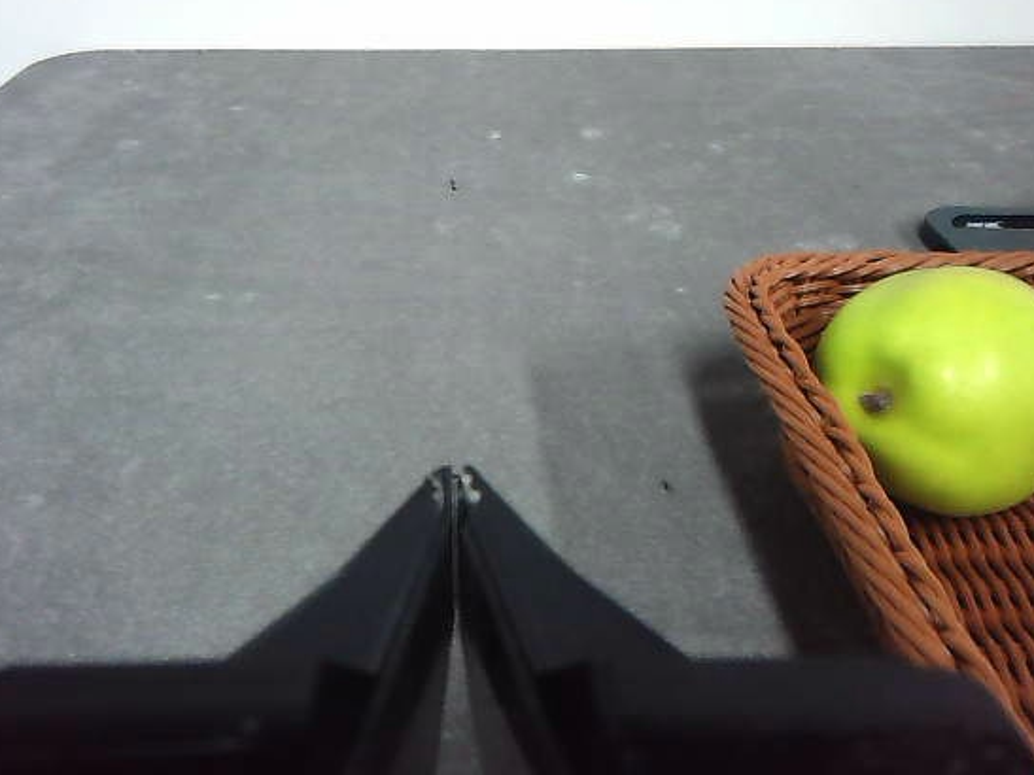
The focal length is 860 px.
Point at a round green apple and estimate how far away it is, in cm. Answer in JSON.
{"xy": [929, 360], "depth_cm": 23.2}
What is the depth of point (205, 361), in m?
0.36
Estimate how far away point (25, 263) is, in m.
0.42
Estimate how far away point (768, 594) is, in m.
0.26
